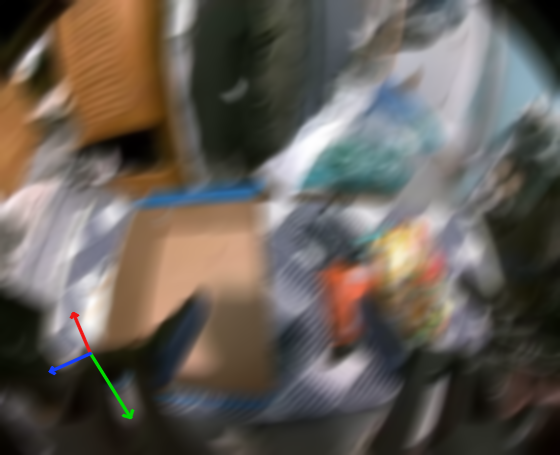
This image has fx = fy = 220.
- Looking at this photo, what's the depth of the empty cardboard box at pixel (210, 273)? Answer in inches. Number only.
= 14.3
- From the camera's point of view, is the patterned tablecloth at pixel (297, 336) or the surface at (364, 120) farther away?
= surface at (364, 120)
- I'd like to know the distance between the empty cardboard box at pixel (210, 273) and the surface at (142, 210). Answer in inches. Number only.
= 6.6
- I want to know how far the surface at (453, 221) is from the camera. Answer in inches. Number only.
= 17.2
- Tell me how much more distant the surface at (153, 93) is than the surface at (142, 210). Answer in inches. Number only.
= 5.2
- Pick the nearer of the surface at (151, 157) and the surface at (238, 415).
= surface at (238, 415)
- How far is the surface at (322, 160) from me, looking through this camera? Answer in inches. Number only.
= 19.7
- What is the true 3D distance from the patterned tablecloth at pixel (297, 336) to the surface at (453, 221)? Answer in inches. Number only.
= 19.8
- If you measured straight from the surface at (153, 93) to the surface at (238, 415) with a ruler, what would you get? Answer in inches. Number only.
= 31.6
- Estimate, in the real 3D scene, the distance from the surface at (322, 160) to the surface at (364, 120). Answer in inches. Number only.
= 8.1
